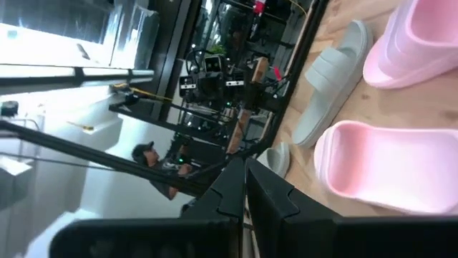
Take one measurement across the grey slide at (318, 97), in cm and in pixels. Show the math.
Real size ≈ 24.6 cm
Endpoints: (292, 138), (366, 25)
Apparent size = √((366 − 292)² + (138 − 25)²) = 135 px
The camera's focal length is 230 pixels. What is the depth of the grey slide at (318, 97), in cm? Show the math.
Depth = focal length × real size ÷ apparent size = 230 × 24.6 ÷ 135 = 41.9 cm
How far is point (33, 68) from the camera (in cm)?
184.2
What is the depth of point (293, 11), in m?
3.753
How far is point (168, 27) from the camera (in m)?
3.963
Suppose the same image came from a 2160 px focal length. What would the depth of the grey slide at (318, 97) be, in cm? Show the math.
Depth = focal length × real size ÷ apparent size = 2160 × 24.6 ÷ 135 = 393.6 cm
